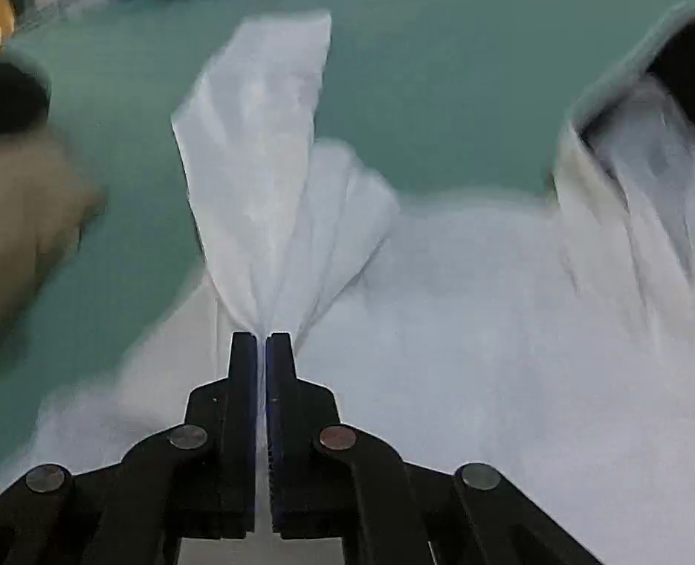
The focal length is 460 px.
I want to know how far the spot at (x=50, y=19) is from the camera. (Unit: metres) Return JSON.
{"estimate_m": 0.398}
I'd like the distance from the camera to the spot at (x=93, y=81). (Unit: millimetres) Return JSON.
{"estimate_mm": 315}
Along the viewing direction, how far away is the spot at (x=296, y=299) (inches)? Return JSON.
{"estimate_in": 7.4}
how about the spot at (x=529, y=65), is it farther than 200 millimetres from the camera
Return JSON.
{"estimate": true}
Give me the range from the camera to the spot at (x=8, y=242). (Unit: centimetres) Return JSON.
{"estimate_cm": 18.9}
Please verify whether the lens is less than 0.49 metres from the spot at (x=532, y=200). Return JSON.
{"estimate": true}
